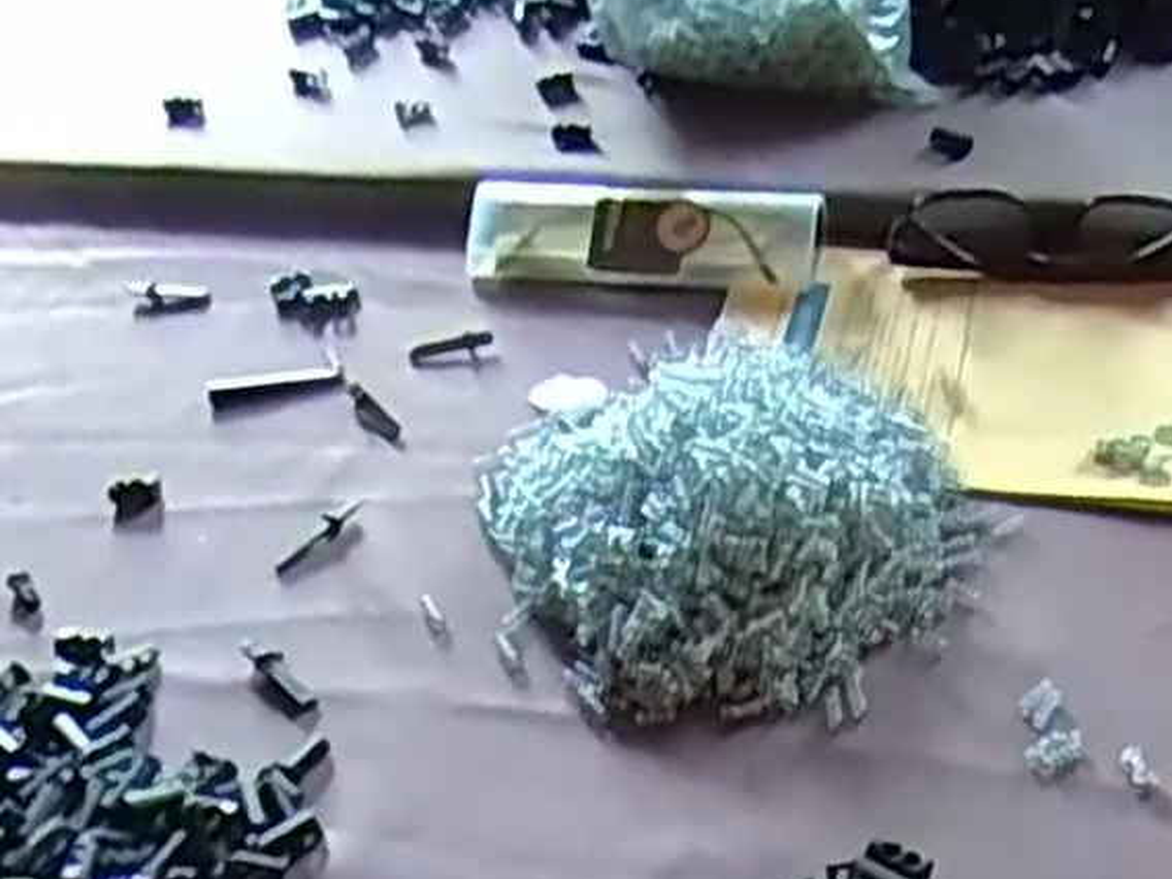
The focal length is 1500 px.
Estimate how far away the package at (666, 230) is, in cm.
64.5
